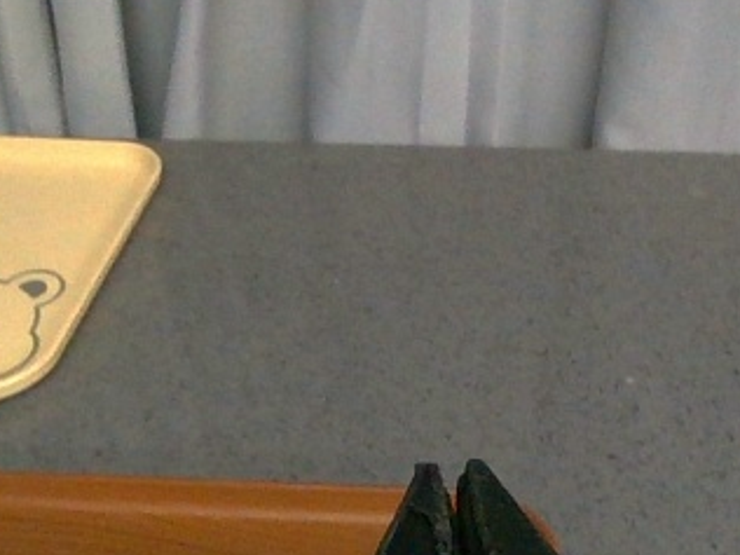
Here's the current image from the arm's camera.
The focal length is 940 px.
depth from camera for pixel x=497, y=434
It's roughly 40.0 cm from the lens.
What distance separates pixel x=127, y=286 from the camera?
Maybe 48.6 cm.
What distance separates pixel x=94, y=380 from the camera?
It's about 42.8 cm away.
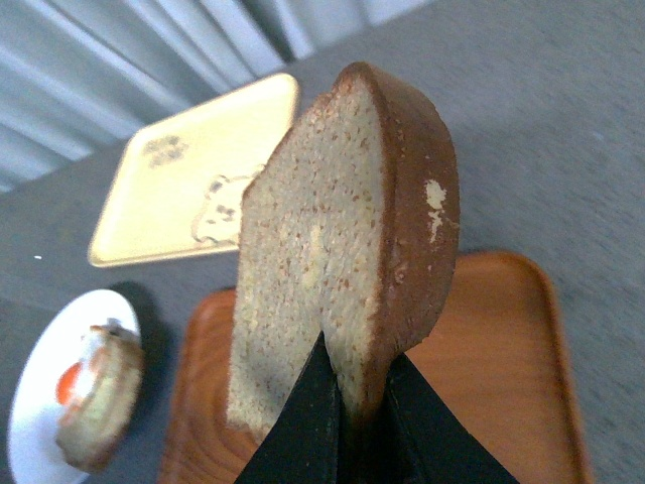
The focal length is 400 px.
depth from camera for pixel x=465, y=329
It's roughly 25.9 cm from the lens.
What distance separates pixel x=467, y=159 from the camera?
Maybe 31.2 cm.
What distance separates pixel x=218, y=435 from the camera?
It's about 32.4 cm away.
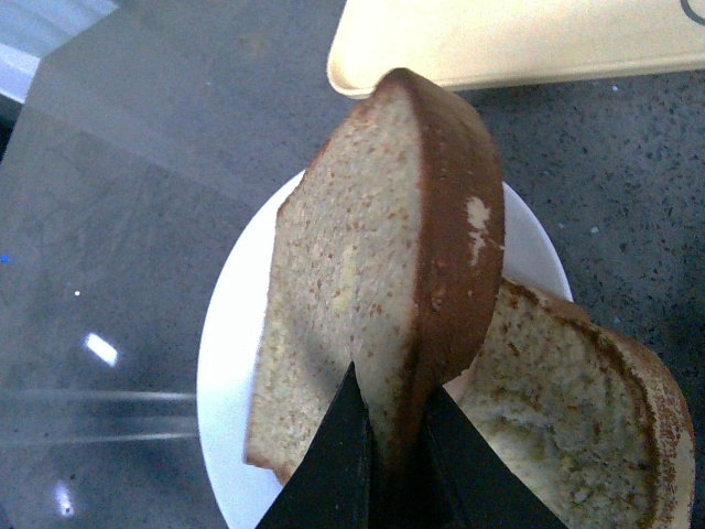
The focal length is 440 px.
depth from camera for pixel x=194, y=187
It's roughly 39.2 cm from the lens.
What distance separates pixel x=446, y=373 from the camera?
Maybe 8.1 cm.
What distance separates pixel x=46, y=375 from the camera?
It's about 48.3 cm away.
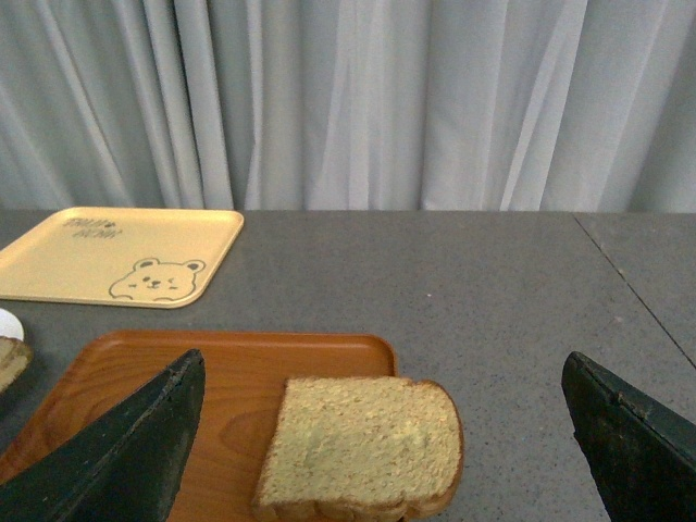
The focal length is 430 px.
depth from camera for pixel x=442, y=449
It's roughly 30.5 cm from the lens.
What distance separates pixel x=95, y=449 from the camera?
Maybe 6.7 cm.
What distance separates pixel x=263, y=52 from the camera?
It's about 56.7 cm away.
